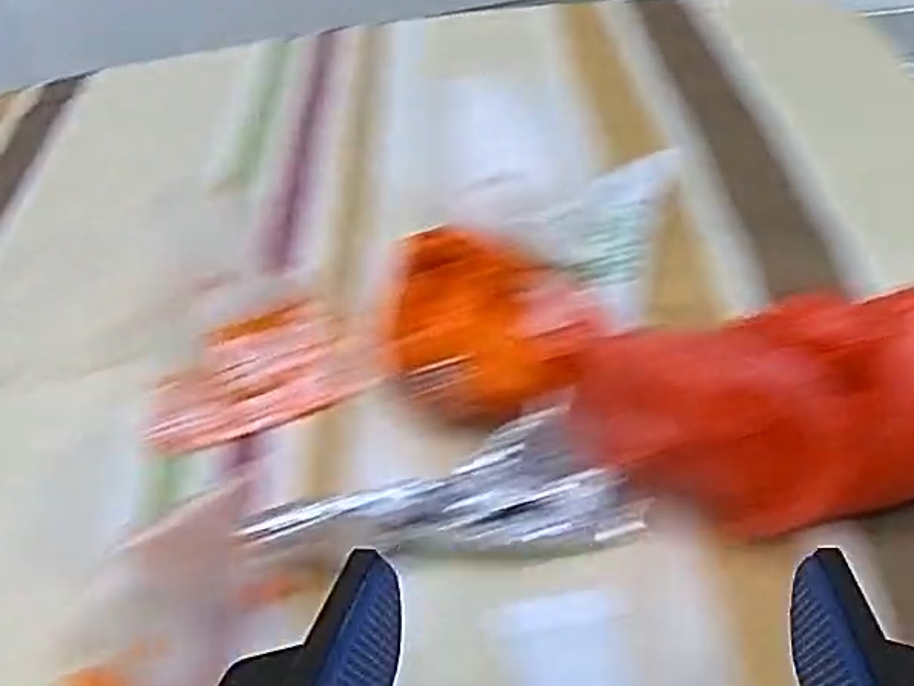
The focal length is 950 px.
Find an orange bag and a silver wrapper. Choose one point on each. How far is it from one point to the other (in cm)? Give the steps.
Orange bag: at (813, 410), depth ≈ 17.6 cm
Silver wrapper: at (523, 494), depth ≈ 19.3 cm
Gap across the image ≈ 5.9 cm
Depth gap = 19.3 − 17.6 = 1.7 cm
Distance = √(gap across the image² + depth gap²) = √(5.9² + 1.7²) = 6.1 cm
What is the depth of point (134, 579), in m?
0.195
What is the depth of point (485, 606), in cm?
18.9
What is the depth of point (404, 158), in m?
0.321
